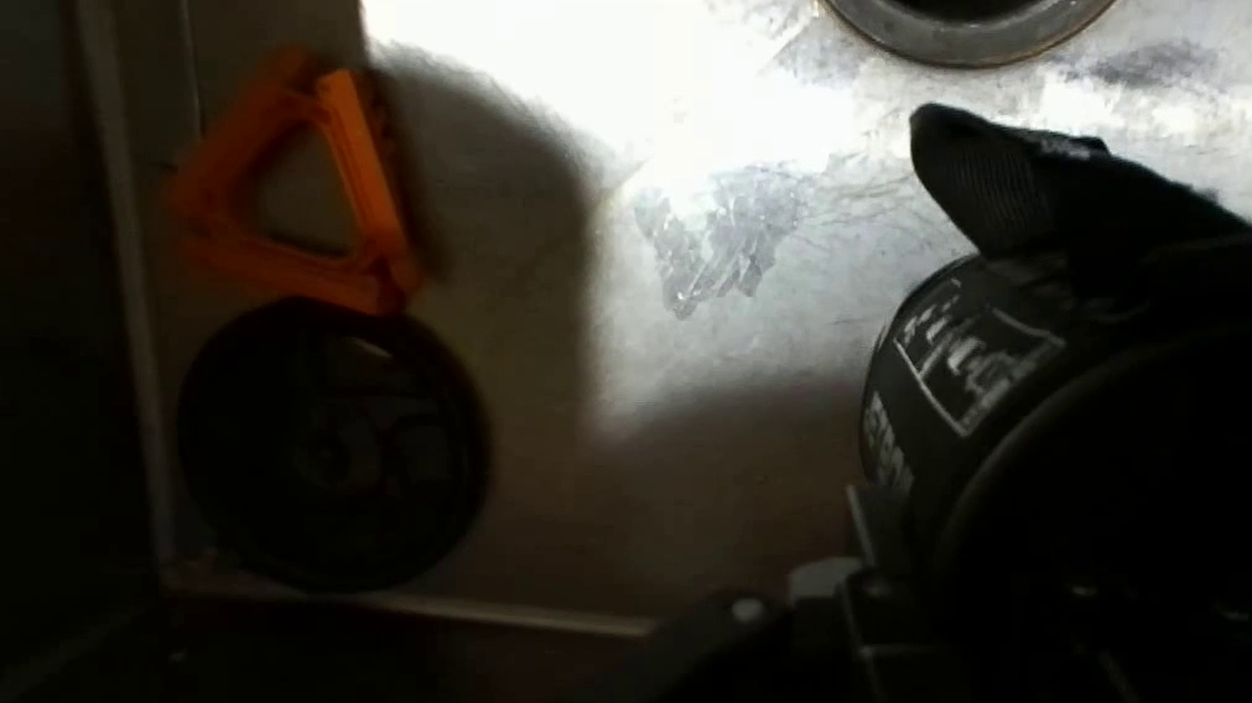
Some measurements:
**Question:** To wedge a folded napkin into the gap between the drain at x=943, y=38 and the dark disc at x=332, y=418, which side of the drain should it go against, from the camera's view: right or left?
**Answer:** left

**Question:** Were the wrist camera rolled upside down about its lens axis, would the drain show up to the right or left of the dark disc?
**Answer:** left

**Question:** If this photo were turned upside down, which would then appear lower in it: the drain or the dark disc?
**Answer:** the drain

